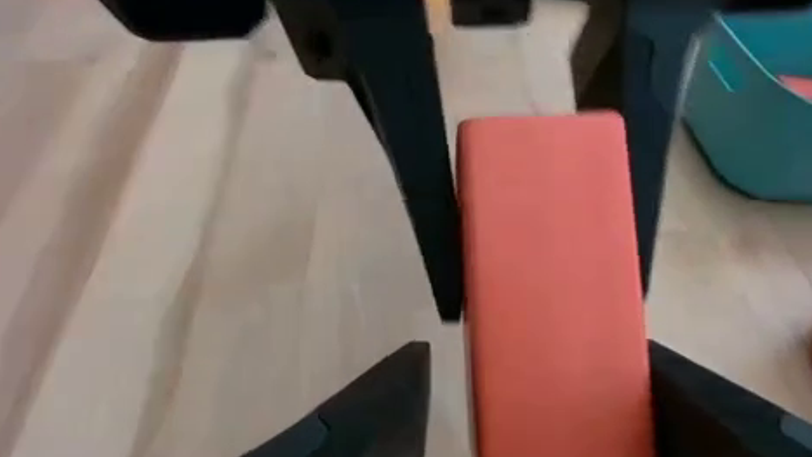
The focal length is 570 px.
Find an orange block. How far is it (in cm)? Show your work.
Position in the image: (559, 355)
Edges: (466, 303), (641, 287)
Span in pixels = sqrt((641 - 466)^2 + (303 - 287)^2) = 176 px
Actual span ≈ 2.9 cm
Depth = focal length * actual span / span in pixels = 570 * 2.9 / 176 = 9.4 cm
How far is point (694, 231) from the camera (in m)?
0.330
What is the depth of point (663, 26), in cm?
10.7
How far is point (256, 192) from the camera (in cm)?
29.1
